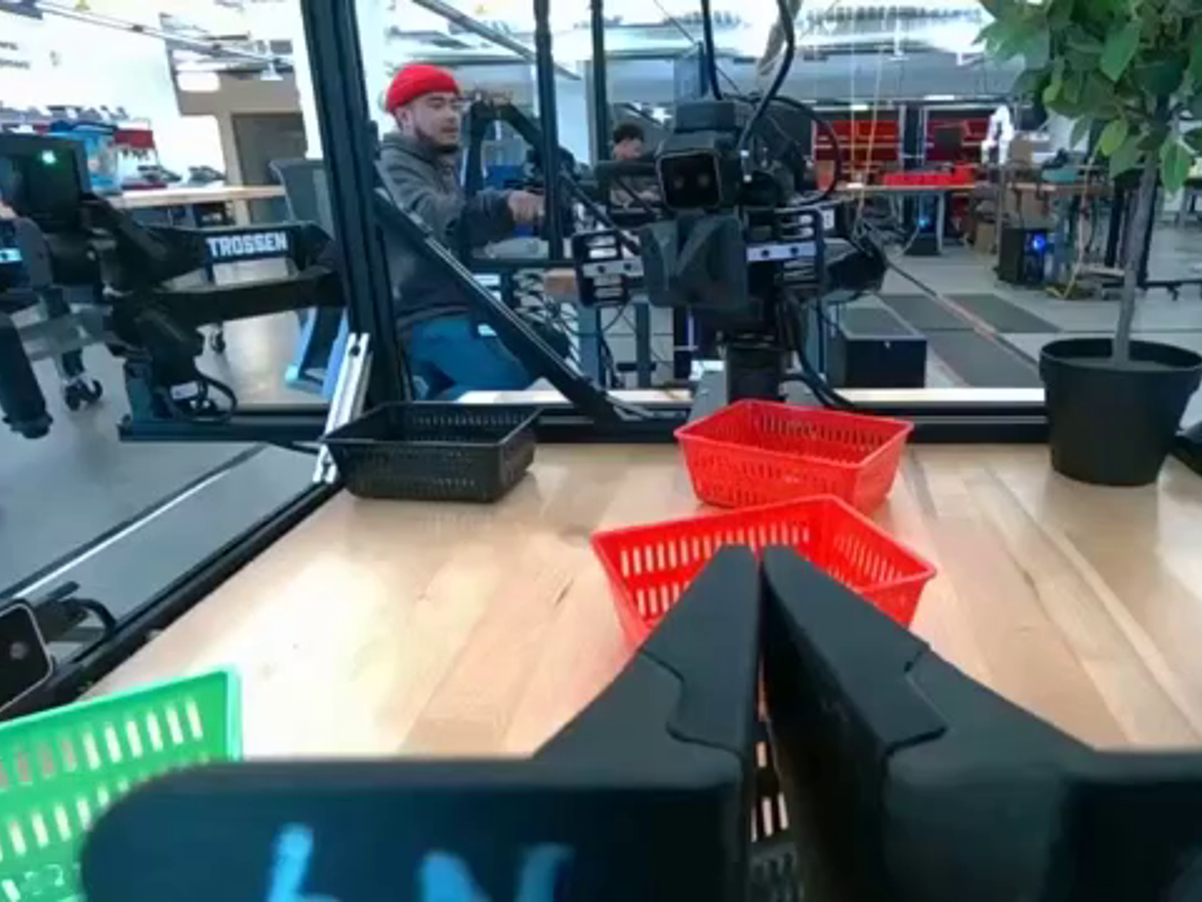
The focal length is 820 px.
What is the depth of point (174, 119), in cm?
394.6
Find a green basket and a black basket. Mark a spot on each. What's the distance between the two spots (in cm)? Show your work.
Green basket: at (6, 787), depth ~ 30.2 cm
Black basket: at (424, 452), depth ~ 65.3 cm
Gap in the image plane ~ 13.3 cm
Depth gap = 65.3 - 30.2 = 35.1 cm
Total distance = sqrt(gap in the image plane**2 + depth gap**2) = sqrt(13.3**2 + 35.1**2) = 37.5 cm
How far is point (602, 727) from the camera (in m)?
0.061
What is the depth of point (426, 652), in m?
0.448
